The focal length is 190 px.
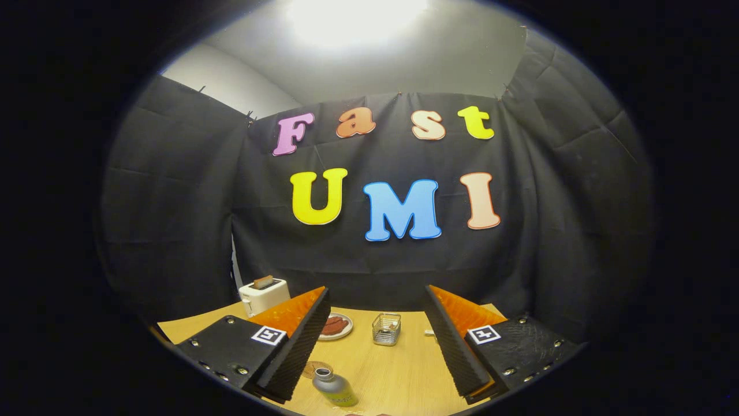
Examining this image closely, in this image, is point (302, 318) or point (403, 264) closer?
point (302, 318)

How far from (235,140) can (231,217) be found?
639mm

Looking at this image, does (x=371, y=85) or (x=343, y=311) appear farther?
(x=371, y=85)

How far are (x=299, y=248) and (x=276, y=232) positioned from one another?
16.5cm

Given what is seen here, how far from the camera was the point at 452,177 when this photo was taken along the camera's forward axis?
30.02 inches

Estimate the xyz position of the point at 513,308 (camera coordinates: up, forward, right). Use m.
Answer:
(-0.511, 0.606, 0.667)

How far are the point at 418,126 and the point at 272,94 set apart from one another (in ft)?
7.59

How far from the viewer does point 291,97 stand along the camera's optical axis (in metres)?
2.13

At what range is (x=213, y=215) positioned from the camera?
2.790 ft

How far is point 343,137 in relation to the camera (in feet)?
2.92

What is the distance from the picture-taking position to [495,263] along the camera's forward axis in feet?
2.21

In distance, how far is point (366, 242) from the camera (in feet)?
2.62

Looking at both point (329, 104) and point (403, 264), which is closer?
point (403, 264)

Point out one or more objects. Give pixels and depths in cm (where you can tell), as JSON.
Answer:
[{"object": "round coaster", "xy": [313, 366]}, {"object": "wooden table", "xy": [404, 370]}, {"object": "small wire basket", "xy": [386, 329]}, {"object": "white toaster", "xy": [264, 294], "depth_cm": 52.1}, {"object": "plate", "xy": [347, 331], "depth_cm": 49.0}, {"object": "bottle", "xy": [333, 388]}]

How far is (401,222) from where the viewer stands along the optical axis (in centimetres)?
77.8

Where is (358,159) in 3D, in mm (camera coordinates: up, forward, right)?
(302, 848, -70)

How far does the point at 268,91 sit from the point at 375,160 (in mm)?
2324

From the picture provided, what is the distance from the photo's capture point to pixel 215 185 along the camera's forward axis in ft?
2.84
